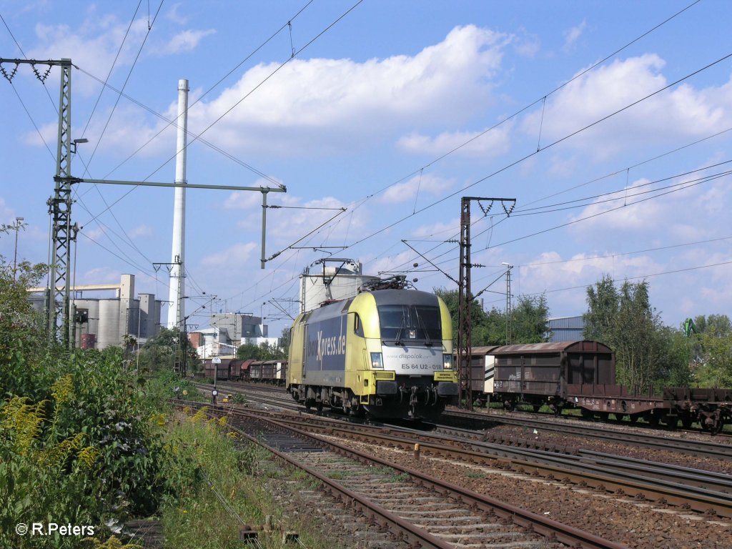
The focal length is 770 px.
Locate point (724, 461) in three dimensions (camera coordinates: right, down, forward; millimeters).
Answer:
(6843, 3568, 14750)

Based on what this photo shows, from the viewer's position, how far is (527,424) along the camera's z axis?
21922 mm

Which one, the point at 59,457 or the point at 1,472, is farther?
the point at 59,457

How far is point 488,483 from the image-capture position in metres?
11.5

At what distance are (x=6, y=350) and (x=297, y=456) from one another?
6.86 meters

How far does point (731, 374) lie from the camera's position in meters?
39.5

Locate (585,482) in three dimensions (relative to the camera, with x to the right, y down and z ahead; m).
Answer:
(3.15, 2.99, 11.10)

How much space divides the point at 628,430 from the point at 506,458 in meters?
10.7

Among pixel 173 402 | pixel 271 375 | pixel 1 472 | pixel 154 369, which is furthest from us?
pixel 271 375

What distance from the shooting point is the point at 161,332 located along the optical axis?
73.8m

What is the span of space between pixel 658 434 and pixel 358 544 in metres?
15.9

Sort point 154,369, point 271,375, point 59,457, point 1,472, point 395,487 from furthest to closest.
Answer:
point 271,375 > point 154,369 > point 395,487 > point 59,457 > point 1,472

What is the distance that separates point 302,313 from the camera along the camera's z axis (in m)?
30.7

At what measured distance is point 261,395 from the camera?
4325 cm

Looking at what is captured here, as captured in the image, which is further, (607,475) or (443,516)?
(607,475)

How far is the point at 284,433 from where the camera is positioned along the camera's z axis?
19.3 metres

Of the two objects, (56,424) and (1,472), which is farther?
(56,424)

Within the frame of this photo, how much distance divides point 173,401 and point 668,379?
40829 millimetres

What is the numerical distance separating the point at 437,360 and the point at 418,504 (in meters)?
10.6

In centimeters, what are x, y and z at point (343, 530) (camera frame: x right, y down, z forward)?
(-24, 275, 830)

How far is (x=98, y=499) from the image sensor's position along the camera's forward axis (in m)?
7.14

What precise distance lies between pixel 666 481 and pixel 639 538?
358 centimetres

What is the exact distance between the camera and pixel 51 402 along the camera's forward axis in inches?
336
